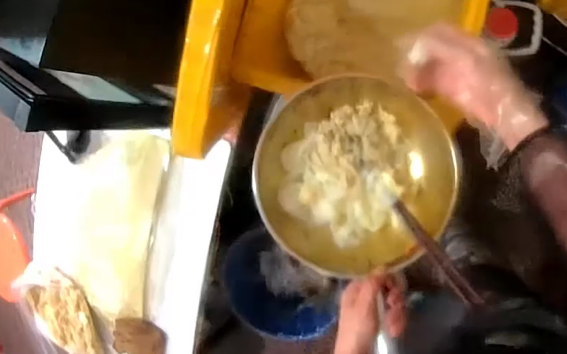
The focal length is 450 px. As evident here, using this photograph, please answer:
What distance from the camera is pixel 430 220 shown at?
53.8cm

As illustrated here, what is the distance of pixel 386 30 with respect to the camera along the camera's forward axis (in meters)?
0.720

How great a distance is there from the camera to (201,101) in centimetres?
49.2

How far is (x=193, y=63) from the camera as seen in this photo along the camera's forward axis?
18.78 inches

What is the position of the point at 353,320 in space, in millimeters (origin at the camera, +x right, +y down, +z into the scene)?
(69, 159, 468)

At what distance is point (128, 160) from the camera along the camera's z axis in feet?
2.871

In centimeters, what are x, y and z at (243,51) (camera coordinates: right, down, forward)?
(-7.2, -20.1, 71.1)

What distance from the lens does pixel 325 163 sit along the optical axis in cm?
55.5

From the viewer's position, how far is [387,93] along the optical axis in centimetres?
55.2

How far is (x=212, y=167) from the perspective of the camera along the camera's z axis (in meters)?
0.889

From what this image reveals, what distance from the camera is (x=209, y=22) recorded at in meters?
0.461
